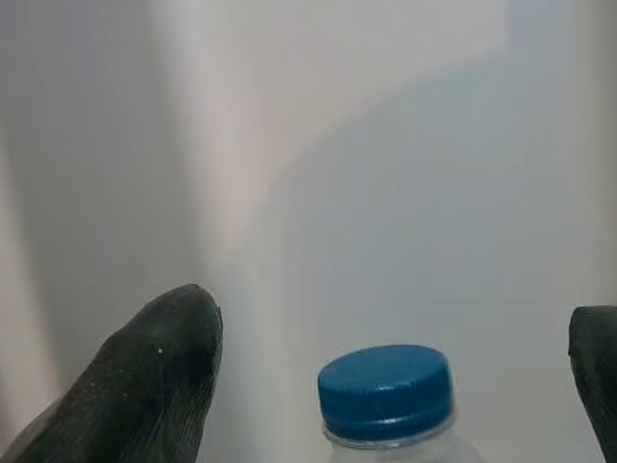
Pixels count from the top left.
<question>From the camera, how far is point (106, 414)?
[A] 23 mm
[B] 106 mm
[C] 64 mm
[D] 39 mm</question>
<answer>C</answer>
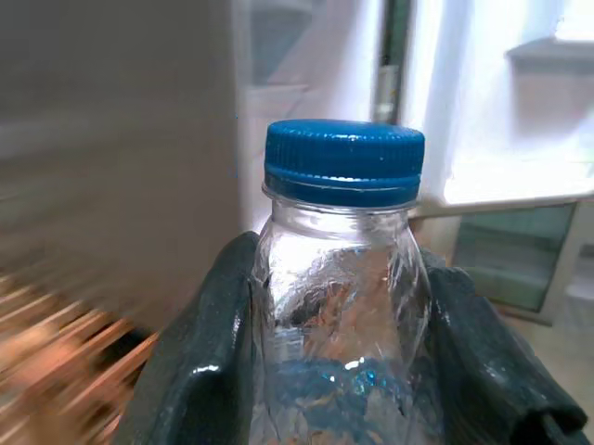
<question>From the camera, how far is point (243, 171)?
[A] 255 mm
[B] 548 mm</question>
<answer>A</answer>
